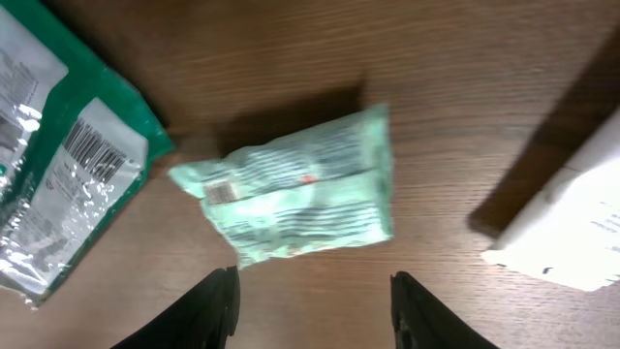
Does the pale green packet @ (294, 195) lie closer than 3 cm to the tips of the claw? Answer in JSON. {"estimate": false}
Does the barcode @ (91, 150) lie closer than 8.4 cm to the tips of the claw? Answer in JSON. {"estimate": false}
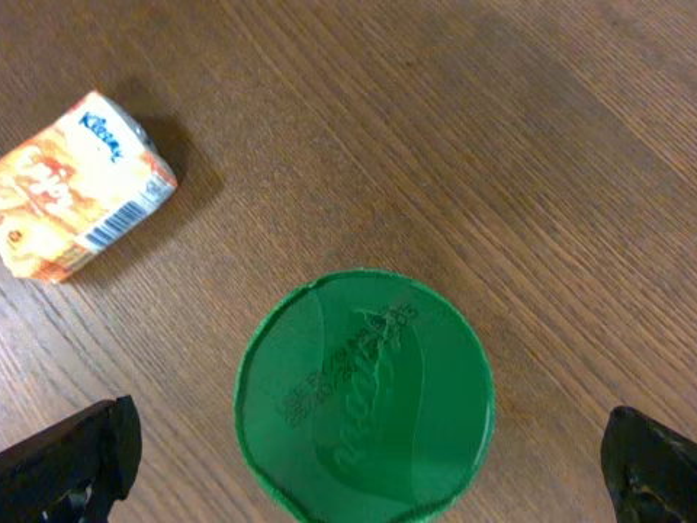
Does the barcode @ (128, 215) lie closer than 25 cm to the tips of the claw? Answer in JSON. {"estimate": true}
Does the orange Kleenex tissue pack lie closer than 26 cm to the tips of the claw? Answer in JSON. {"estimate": true}
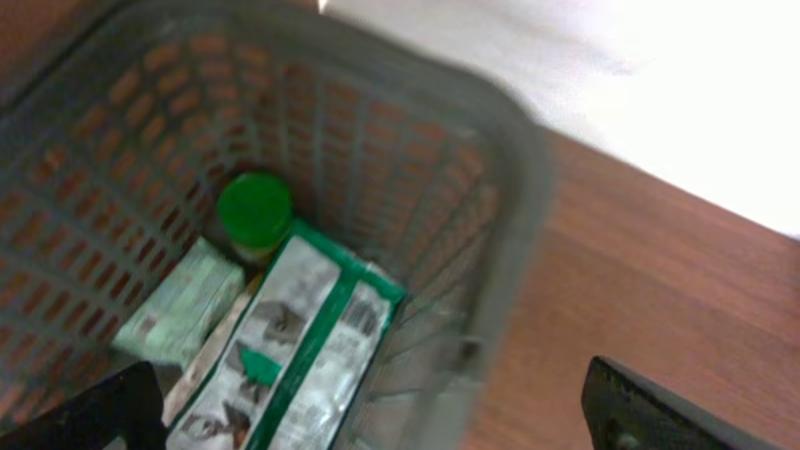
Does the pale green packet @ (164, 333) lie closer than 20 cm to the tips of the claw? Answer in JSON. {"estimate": false}
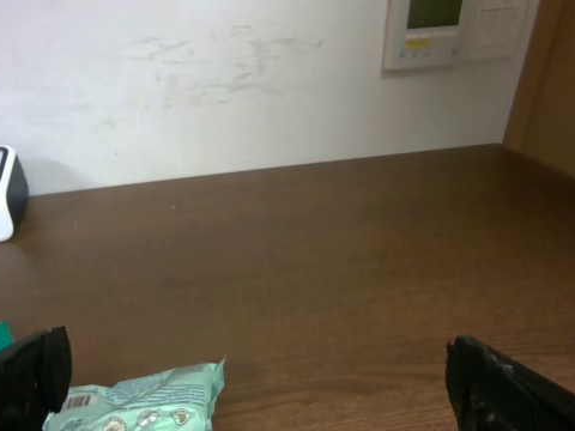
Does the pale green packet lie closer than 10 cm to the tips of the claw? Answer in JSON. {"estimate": false}
